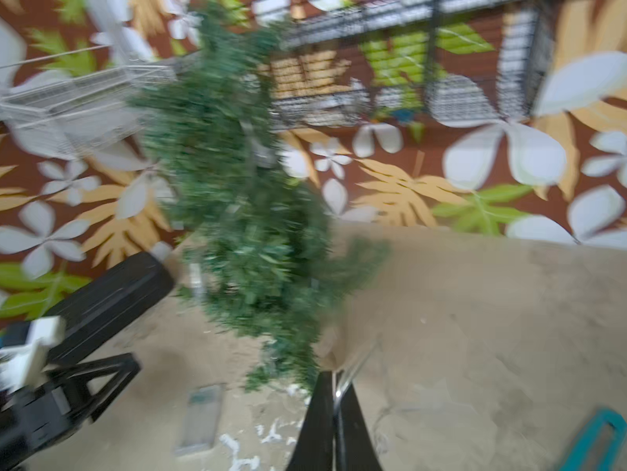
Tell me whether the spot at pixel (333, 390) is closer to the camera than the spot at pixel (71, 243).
yes
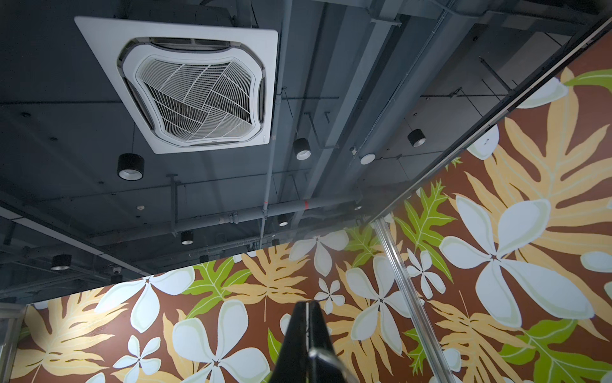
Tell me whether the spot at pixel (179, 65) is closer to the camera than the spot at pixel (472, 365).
no
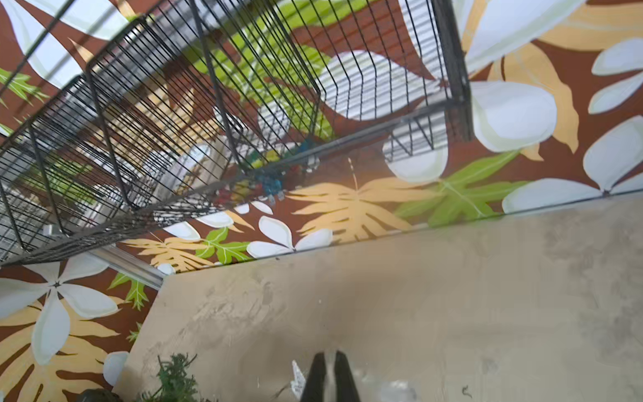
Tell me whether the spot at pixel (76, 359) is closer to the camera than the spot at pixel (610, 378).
no
